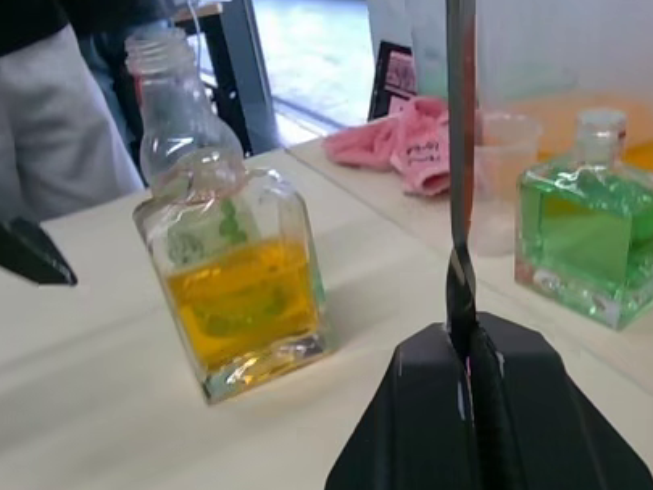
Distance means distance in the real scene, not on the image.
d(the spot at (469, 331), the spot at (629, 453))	2.6 cm.
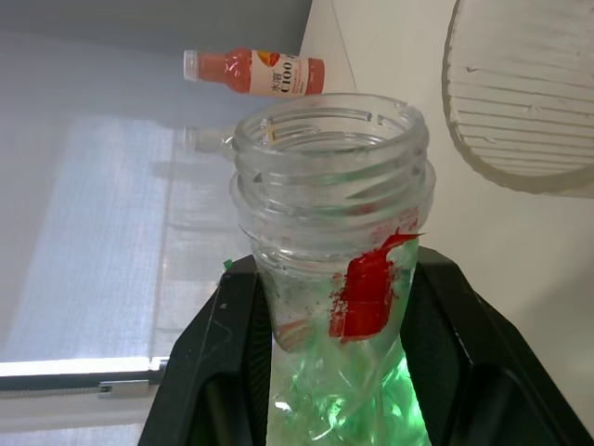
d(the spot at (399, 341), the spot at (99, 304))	74.6 cm.
